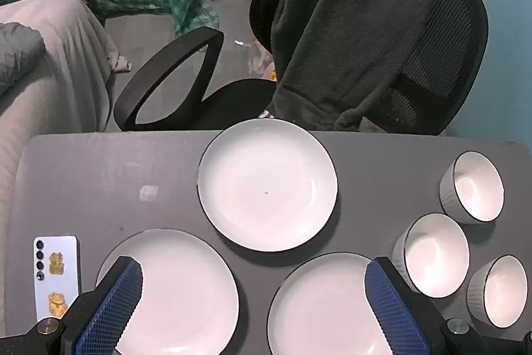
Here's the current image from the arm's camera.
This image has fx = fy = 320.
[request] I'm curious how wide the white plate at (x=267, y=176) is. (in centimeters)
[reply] 15.9 cm
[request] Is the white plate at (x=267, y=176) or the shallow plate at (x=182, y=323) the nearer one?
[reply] The shallow plate
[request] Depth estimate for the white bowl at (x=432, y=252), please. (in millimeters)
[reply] 367 mm
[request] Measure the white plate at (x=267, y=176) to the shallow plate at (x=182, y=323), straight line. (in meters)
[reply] 0.198 m
